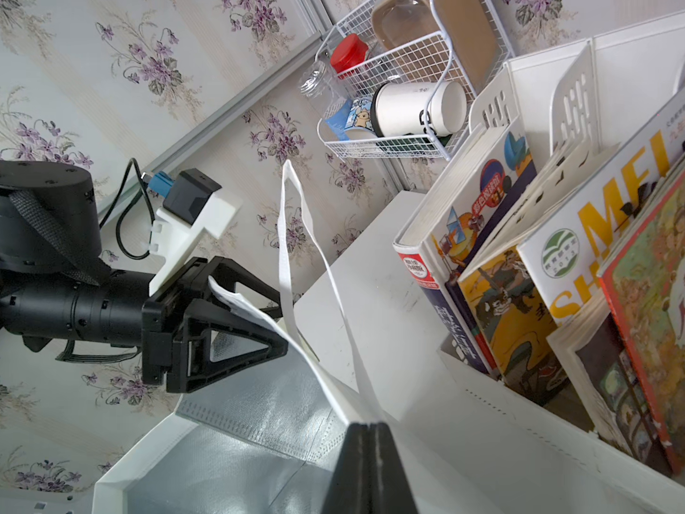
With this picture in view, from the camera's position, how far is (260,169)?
0.724 meters

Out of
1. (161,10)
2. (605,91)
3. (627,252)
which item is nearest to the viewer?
(627,252)

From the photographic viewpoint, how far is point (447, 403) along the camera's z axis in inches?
16.09

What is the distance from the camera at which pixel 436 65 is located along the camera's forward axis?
41.7cm

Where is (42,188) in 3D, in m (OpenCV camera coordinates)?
(-0.188, -0.040, 0.213)

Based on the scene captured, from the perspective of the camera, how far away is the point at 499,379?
33.3 centimetres

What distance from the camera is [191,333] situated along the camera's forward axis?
234 mm

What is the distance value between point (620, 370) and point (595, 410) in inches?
1.37

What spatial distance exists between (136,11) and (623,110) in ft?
2.382

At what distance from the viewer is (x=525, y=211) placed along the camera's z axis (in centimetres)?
23.9

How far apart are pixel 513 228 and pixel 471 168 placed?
8.2 cm

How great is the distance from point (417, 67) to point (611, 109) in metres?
0.247

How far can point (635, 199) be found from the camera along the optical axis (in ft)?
0.648

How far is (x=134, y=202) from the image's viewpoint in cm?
60.7

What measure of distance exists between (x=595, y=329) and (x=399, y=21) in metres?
0.416

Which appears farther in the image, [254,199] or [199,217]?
[254,199]

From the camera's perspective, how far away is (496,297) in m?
0.246

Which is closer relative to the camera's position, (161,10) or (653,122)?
(653,122)

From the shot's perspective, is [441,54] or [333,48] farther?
[333,48]

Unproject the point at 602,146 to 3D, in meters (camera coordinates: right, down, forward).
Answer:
(0.277, -0.109, 0.320)

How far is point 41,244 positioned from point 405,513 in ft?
0.905

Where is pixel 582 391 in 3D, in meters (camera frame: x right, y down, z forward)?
(0.171, 0.089, 0.215)

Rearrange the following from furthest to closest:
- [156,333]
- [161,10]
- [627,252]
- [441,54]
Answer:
[161,10] > [441,54] > [156,333] > [627,252]
